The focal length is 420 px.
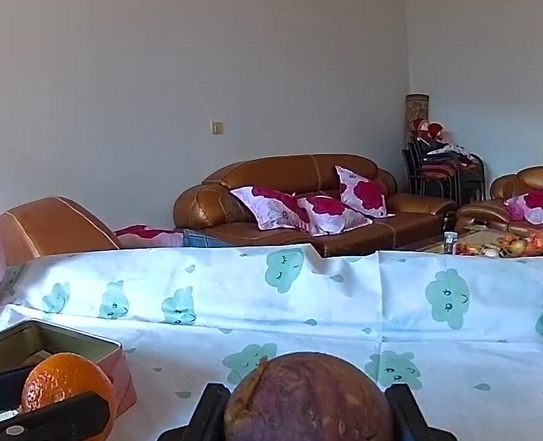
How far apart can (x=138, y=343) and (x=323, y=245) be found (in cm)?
197.1

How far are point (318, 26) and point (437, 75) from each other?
5.050ft

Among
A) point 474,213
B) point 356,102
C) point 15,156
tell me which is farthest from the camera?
point 356,102

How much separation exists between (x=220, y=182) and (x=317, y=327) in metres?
2.39

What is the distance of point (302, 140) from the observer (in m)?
3.44

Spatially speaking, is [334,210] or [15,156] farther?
[334,210]

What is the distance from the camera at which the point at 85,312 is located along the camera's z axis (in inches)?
18.76

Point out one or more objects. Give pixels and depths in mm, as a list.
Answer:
- tin (48, 342): 356 mm

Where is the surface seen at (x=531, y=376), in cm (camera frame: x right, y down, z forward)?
(21.6, 12.3, 28.0)

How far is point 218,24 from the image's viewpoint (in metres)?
2.85

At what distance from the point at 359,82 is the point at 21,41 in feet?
9.72

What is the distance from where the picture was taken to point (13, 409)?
0.16 metres

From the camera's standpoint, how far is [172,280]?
46.9 cm

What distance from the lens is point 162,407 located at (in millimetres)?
285

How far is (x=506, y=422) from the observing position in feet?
0.75

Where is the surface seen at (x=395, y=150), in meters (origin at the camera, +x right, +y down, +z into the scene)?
(1.281, -0.762, 4.229)

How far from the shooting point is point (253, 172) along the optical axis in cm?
287.3

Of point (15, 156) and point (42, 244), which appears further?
point (15, 156)
